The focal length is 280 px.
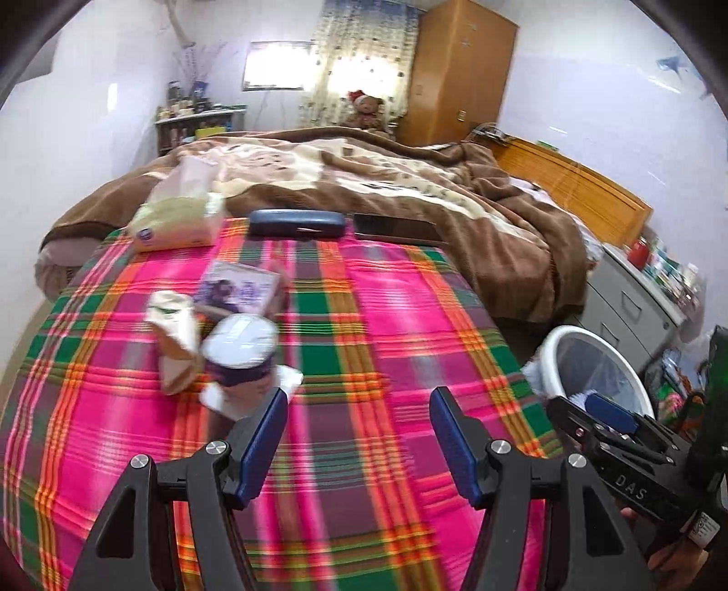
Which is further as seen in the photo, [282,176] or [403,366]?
[282,176]

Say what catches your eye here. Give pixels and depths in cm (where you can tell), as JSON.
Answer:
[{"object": "crumpled beige wrapper", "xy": [176, 333], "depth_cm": 16.7}, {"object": "small purple carton", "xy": [240, 291], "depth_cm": 22.2}, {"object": "black phone", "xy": [394, 227], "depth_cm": 43.9}, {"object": "dark glasses case", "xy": [296, 223]}, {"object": "tissue pack", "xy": [176, 218], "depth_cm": 29.9}, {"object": "brown blanket", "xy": [410, 191]}]

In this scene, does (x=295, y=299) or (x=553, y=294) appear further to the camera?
(x=553, y=294)

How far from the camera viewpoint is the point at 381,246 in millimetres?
399

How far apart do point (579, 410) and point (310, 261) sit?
0.32 m

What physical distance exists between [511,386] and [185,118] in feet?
8.41

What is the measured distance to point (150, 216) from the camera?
0.947ft

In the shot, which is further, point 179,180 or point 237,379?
point 179,180

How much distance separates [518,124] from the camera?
4.504ft

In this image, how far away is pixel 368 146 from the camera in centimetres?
130.9

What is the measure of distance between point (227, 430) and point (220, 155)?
1.17 meters

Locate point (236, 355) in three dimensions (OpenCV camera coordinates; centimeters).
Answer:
(-7.3, 2.1, 15.5)

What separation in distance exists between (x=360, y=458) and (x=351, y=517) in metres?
0.04

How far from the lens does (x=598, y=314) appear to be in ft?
2.33

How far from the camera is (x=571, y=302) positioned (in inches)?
29.89

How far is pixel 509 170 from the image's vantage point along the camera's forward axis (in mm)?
1448

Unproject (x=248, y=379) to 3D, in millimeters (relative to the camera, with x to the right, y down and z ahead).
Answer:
(-68, 37, 160)

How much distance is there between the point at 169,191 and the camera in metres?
0.29
